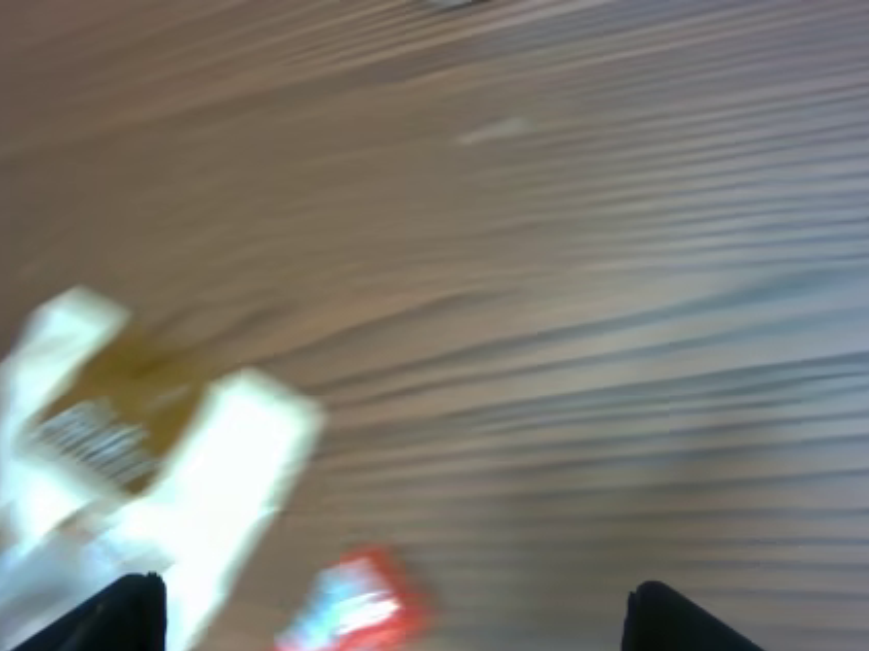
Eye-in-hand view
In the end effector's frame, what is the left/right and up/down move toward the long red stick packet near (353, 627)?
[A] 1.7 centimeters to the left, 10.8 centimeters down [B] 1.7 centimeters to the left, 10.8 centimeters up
A
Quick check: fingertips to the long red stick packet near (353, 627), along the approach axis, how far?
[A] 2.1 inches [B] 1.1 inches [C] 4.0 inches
C
